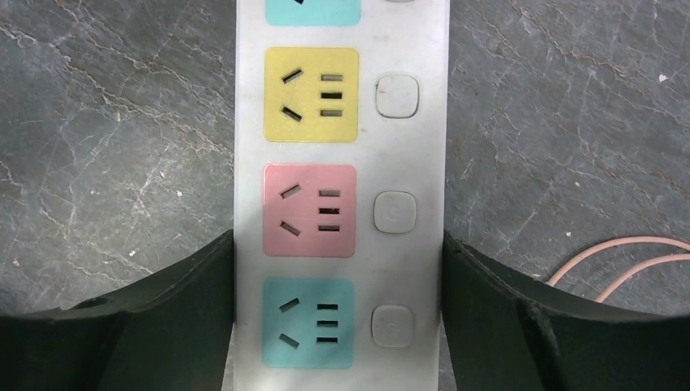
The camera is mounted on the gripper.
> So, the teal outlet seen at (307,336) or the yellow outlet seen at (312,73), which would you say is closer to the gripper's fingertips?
the teal outlet
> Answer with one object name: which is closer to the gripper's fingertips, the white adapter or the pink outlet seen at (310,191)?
the pink outlet
